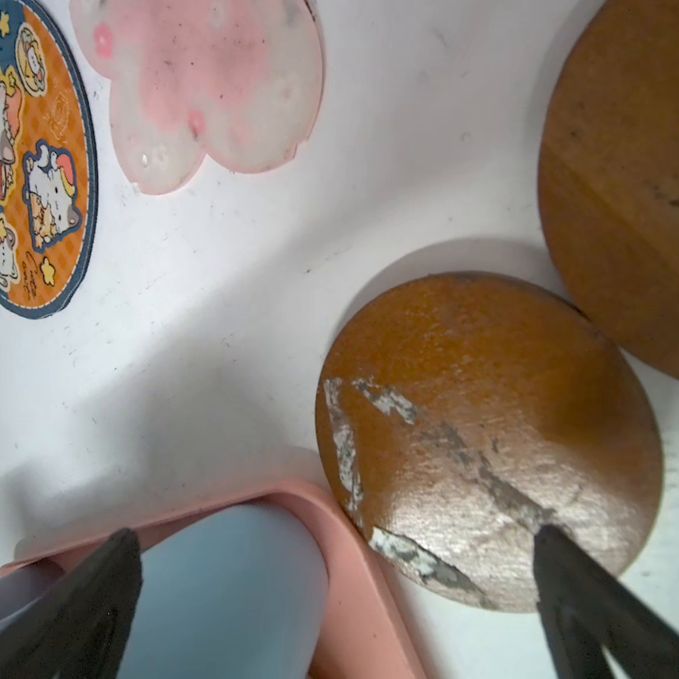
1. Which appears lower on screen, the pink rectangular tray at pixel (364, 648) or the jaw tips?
the pink rectangular tray at pixel (364, 648)
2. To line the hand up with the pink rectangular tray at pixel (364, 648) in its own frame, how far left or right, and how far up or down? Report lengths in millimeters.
right by 12 mm, down by 111 mm
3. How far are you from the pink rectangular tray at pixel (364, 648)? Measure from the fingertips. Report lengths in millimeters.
117 mm
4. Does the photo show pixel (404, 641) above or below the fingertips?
below
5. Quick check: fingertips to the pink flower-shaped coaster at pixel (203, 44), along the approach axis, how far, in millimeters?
133 mm
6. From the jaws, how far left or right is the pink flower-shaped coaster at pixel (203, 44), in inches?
left by 2 in
